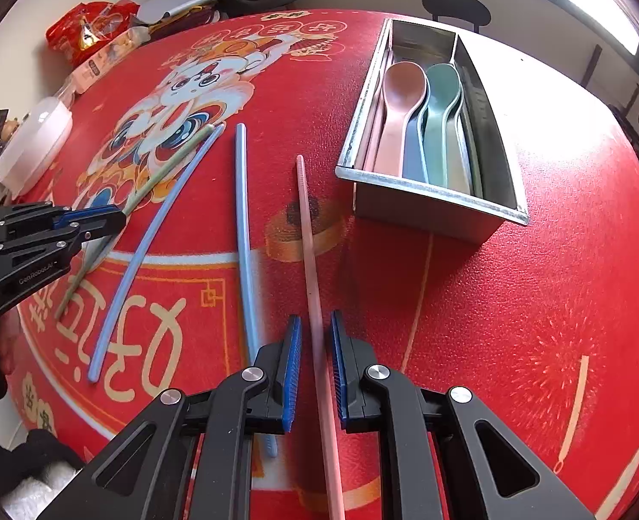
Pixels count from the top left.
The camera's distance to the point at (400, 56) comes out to 23 centimeters.
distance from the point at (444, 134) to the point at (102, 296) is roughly 27 centimeters
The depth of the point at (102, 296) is 15 centimeters.
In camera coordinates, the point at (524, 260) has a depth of 13 centimeters.
